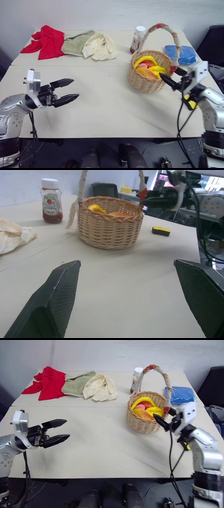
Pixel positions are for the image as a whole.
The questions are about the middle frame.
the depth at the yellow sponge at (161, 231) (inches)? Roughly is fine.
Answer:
21in.
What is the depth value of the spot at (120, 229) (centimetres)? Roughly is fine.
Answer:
34cm.
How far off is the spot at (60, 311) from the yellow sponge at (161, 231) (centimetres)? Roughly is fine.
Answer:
54cm.
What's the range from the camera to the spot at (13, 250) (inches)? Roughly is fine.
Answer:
13in.
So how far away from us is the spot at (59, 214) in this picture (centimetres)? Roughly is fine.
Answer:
48cm.
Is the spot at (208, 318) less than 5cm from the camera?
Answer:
No.
